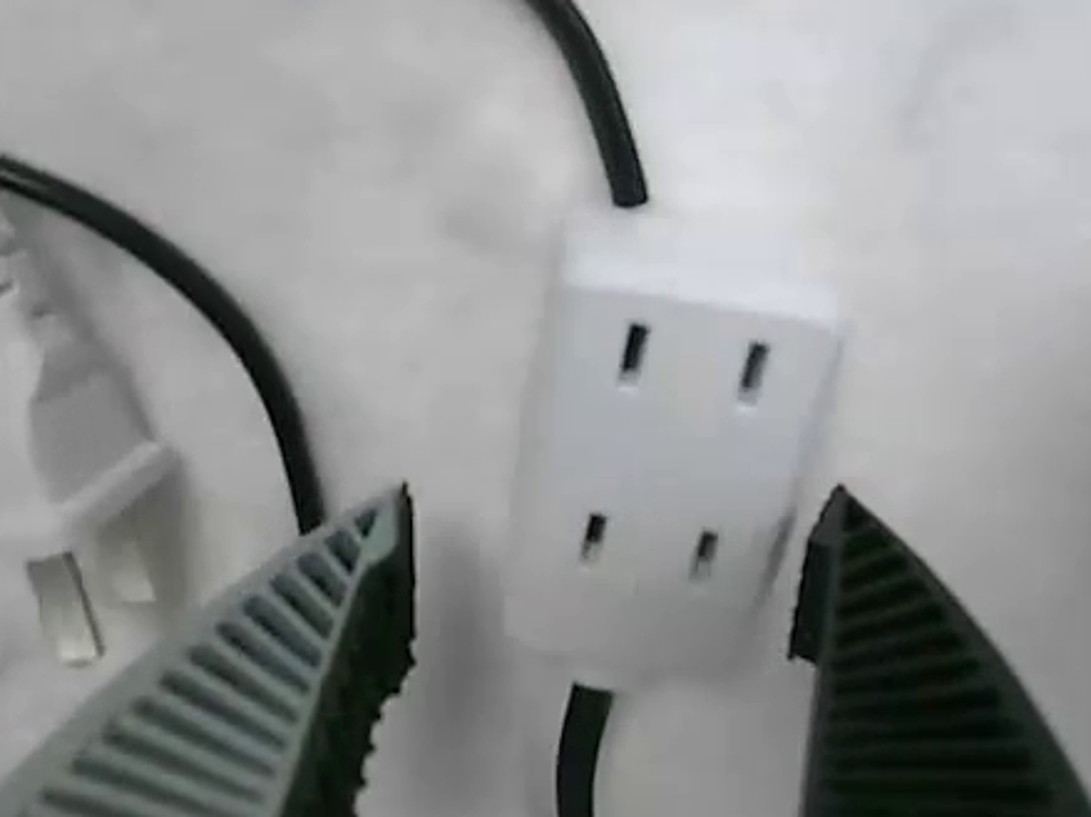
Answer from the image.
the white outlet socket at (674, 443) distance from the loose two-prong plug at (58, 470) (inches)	2.8
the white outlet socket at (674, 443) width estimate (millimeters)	33
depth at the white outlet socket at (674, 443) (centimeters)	12.7
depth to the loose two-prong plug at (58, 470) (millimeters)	129
